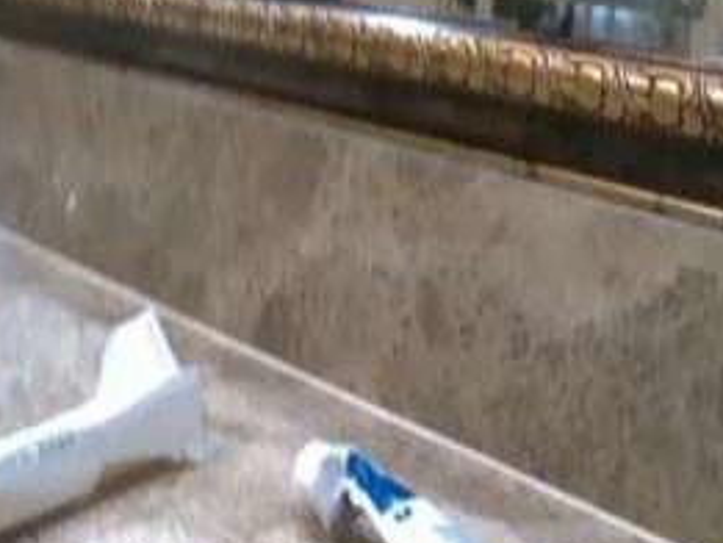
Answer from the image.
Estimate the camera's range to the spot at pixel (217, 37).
Around 607 mm.
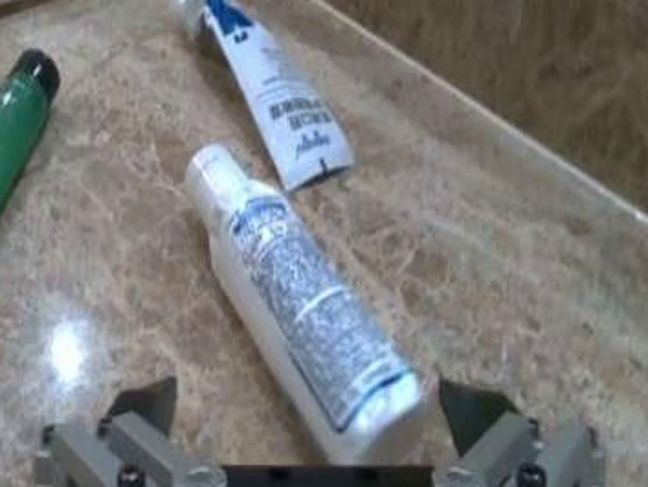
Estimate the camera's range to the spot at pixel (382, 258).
Around 302 mm.
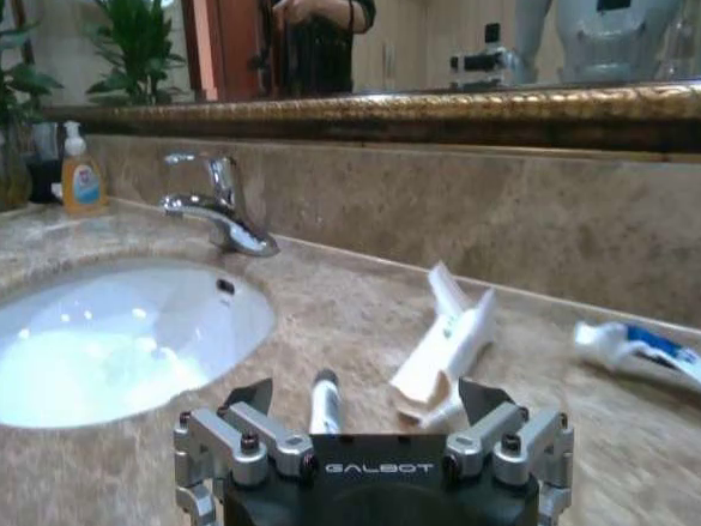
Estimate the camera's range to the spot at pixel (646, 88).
Around 371 mm.
